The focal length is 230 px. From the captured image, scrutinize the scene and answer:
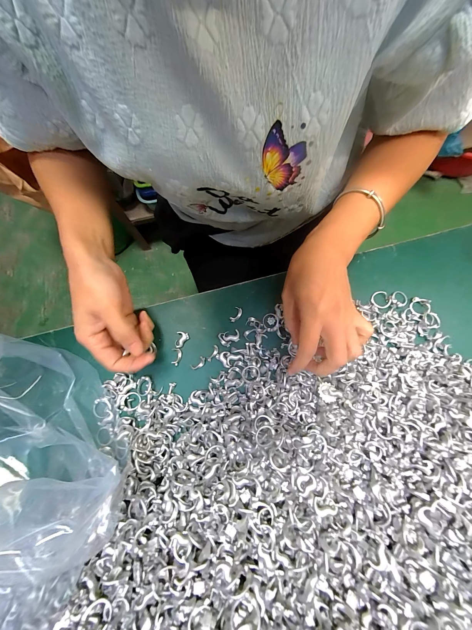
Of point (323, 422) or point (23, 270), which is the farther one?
point (23, 270)

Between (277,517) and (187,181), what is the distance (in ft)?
1.007

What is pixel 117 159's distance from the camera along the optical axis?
0.219 metres

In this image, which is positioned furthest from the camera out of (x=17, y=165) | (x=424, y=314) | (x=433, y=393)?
(x=17, y=165)

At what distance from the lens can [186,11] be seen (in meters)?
0.135

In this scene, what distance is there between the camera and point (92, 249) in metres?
0.230

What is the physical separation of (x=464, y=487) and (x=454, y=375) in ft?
0.377

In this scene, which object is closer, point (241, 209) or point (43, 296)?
point (241, 209)

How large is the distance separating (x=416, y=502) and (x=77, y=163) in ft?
1.631

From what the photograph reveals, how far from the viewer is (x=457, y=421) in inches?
8.66

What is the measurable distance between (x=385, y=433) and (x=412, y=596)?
0.104 meters

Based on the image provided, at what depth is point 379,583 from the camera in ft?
0.562

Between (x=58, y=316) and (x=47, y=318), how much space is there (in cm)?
4.3

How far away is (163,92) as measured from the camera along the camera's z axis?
6.47 inches

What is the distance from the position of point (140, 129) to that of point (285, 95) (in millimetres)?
110

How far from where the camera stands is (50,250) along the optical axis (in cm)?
120.6

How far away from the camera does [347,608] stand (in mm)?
164

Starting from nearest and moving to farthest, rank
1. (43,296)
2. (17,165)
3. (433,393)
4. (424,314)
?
1. (433,393)
2. (424,314)
3. (17,165)
4. (43,296)

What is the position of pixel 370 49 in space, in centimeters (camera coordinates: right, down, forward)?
(8.4, -16.5, 14.4)

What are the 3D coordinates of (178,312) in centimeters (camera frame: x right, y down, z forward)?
(-7.3, -0.4, 29.5)

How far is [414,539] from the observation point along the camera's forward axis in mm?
180

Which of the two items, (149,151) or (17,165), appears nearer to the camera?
(149,151)

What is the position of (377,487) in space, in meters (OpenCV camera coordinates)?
(0.120, 0.146, 0.195)
